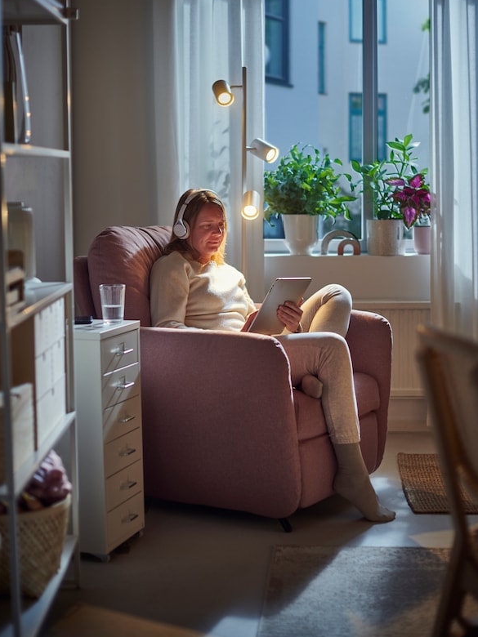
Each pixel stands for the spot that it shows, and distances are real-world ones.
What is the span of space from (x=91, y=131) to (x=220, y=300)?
4.38ft

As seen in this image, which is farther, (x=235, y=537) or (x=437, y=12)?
(x=437, y=12)

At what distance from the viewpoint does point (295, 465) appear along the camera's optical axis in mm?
2670

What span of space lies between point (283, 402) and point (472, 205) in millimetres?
1707

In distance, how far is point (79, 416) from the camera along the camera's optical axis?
249 cm

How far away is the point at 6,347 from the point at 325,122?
3.07m

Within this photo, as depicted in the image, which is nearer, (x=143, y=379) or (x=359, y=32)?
(x=143, y=379)

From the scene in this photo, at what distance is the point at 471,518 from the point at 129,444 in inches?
46.3

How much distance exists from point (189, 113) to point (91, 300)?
4.21 feet

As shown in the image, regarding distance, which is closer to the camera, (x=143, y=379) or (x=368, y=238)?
(x=143, y=379)

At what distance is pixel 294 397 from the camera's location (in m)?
2.75

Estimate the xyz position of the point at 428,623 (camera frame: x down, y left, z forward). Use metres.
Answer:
(0.74, -0.46, 2.08)

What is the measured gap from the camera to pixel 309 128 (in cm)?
437

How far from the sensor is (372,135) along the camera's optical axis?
4.25 m

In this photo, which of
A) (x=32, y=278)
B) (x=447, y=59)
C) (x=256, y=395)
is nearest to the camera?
(x=32, y=278)

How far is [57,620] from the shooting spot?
6.99ft

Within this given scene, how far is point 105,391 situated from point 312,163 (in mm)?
2266

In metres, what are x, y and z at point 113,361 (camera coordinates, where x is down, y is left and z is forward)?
(0.13, 0.37, 2.53)

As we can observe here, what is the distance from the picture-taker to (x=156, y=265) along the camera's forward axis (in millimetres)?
3050

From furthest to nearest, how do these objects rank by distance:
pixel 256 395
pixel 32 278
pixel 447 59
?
pixel 447 59 → pixel 256 395 → pixel 32 278

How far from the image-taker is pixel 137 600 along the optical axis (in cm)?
224

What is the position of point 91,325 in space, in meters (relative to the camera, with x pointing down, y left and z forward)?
(0.02, 0.44, 2.57)

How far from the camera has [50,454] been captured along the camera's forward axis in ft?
7.12
